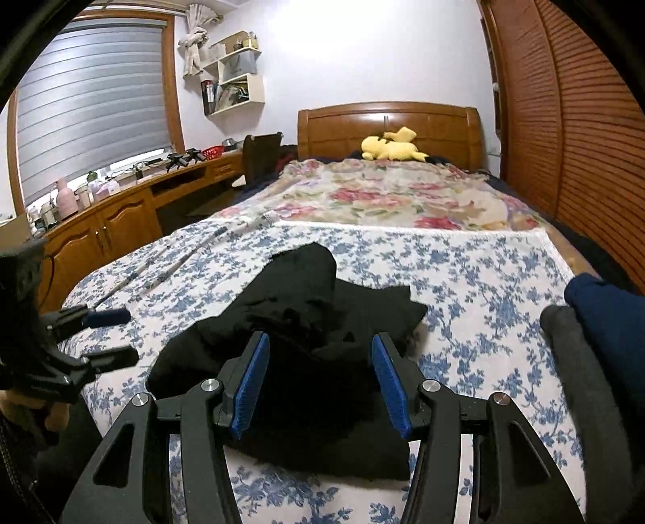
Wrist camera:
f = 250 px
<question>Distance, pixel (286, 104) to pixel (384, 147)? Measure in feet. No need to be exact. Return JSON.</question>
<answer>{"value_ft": 3}</answer>
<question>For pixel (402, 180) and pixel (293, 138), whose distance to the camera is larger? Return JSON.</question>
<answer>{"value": "pixel (293, 138)"}</answer>
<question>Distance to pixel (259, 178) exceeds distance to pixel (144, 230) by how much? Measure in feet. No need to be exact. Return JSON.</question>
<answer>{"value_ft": 1}</answer>
